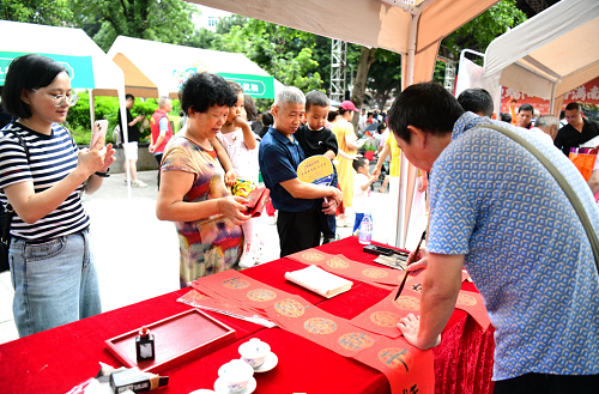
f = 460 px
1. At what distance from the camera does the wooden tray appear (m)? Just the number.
1.28
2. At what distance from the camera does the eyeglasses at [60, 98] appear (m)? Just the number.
1.55
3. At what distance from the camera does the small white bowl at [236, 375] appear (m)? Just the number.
1.08
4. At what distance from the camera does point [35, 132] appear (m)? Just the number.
1.54
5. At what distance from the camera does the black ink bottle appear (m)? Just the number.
1.18
